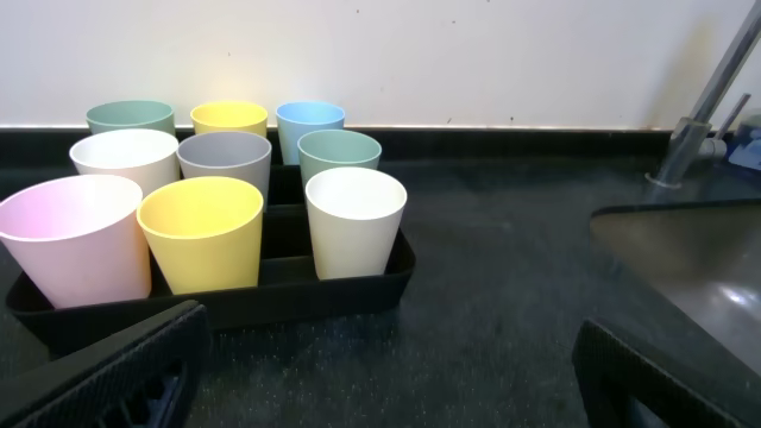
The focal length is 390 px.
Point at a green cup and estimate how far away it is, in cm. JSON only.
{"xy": [331, 148], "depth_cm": 39.0}
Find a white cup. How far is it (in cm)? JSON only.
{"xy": [354, 195], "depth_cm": 32.3}
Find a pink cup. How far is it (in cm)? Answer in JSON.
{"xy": [73, 237], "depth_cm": 21.0}
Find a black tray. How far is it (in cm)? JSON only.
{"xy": [291, 296], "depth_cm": 27.2}
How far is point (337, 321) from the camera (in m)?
0.297
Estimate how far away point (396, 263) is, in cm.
32.3
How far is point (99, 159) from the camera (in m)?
0.315
